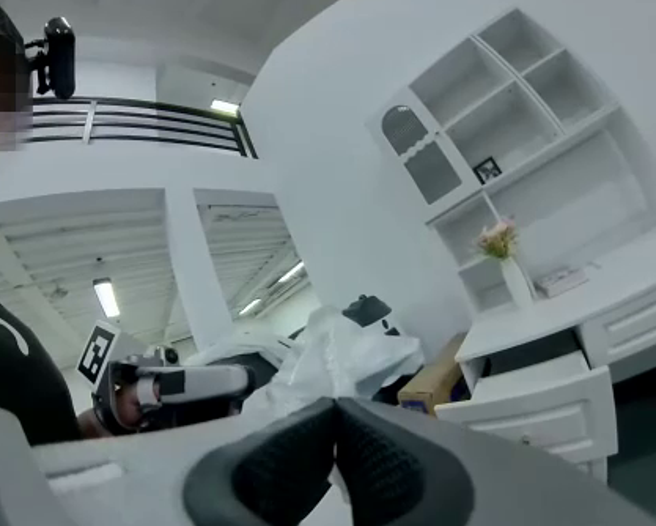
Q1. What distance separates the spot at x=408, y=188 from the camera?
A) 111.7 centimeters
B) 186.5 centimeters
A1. A)

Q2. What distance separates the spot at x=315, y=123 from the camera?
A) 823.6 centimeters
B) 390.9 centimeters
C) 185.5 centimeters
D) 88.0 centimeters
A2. C)

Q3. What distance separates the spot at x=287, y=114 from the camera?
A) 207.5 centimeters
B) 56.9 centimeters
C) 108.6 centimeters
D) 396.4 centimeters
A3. A)

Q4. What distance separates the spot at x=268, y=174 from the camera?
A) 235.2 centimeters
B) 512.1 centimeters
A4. A)

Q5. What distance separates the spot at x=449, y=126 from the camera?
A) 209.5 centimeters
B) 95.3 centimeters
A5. B)

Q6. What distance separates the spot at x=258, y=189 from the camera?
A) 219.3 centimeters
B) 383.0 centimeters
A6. A)

